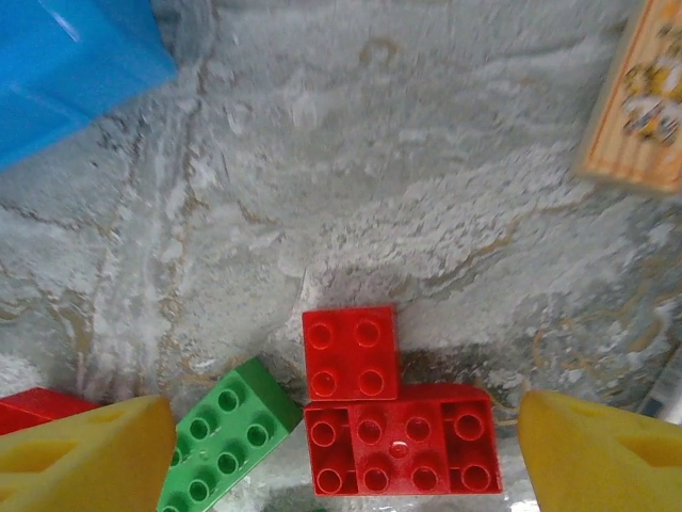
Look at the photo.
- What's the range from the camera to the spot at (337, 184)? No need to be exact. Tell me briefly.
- Around 164 millimetres.
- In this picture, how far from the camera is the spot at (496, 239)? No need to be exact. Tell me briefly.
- 151 millimetres or so.
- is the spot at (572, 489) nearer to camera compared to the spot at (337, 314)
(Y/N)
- Y.
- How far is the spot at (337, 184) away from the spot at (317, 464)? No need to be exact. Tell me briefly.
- Roughly 104 millimetres in a straight line.
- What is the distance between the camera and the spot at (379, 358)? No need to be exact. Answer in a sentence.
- Its depth is about 140 millimetres.
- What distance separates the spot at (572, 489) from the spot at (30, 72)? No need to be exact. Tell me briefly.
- ~181 millimetres
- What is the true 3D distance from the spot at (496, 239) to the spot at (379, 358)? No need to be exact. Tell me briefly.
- 60 millimetres
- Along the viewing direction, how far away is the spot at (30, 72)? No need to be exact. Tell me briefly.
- Estimated at 131 millimetres.
